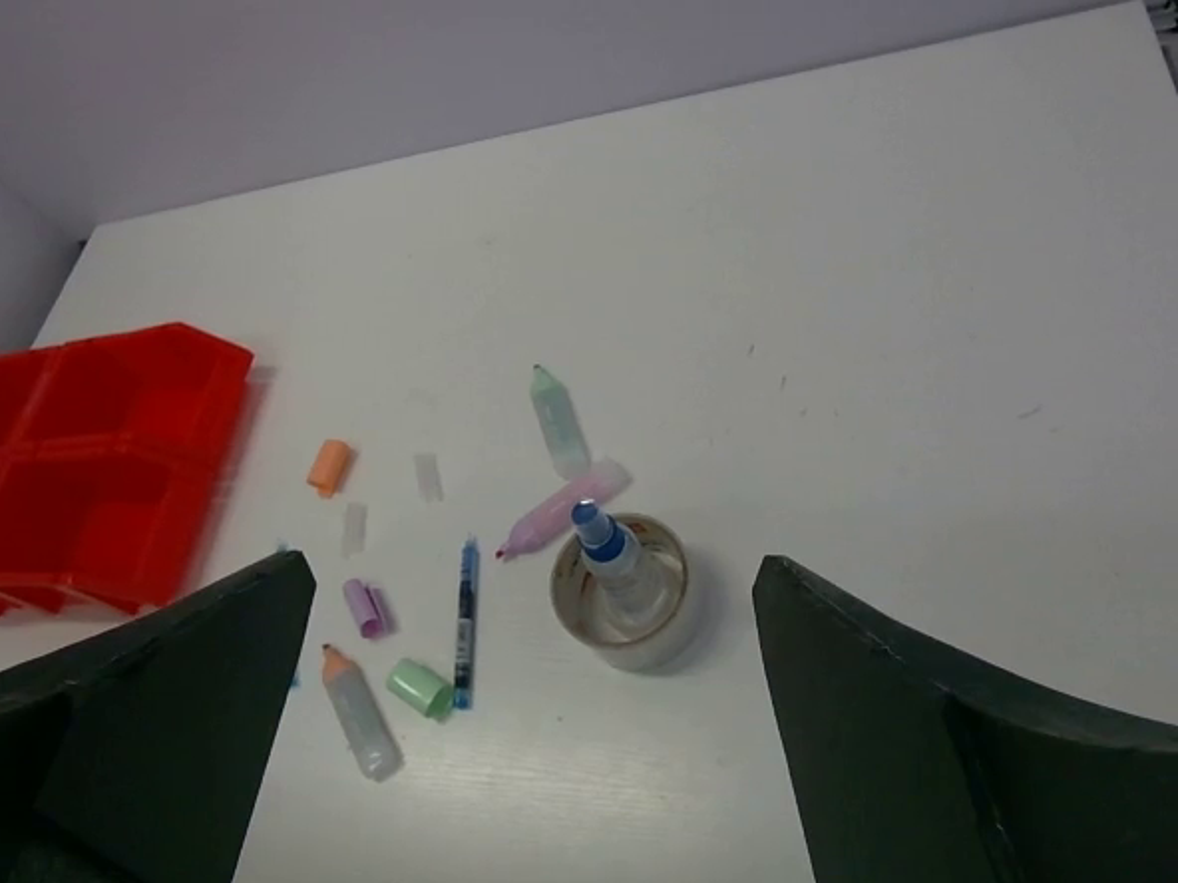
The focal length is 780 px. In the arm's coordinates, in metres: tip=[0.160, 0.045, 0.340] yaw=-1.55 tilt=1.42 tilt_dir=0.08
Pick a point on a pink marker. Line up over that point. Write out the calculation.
Pink marker: pixel (605, 478)
Going straight down, the gripper lands at: (765, 803)
Offset right in the image ≈ -0.080 m
Offset up in the image ≈ 0.211 m
Image right, in the arm's axes = (cos(yaw), sin(yaw)) = (cos(-1.55), sin(-1.55)) = (0.021, -1.000)
Image up, in the arm's axes = (-sin(yaw), cos(yaw)) = (1.000, 0.021)
Move = offset right × image right + offset up × image up = -0.080 × (0.021, -1.000) + 0.211 × (1.000, 0.021) = (0.209, 0.084) m
Target = tip + move = (0.160, 0.045) + (0.209, 0.084) = (0.369, 0.129) m
Length of the move = √(0.209² + 0.084²) = 0.225 m
Lined up before the move (within 0.02 m)? 0.225 ≥ 0.02, so no
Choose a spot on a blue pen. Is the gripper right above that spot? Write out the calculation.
Blue pen: pixel (464, 665)
Going straight down, the gripper lands at: (765, 803)
Offset right in the image ≈ -0.179 m
Offset up in the image ≈ 0.091 m
Image right, in the arm's axes = (cos(yaw), sin(yaw)) = (cos(-1.55), sin(-1.55)) = (0.021, -1.000)
Image up, in the arm's axes = (-sin(yaw), cos(yaw)) = (1.000, 0.021)
Move = offset right × image right + offset up × image up = -0.179 × (0.021, -1.000) + 0.091 × (1.000, 0.021) = (0.087, 0.181) m
Target = tip + move = (0.160, 0.045) + (0.087, 0.181) = (0.247, 0.226) m
Length of the move = √(0.087² + 0.181²) = 0.201 m
Lined up (within 0.02 m)? 0.201 ≥ 0.02, so no
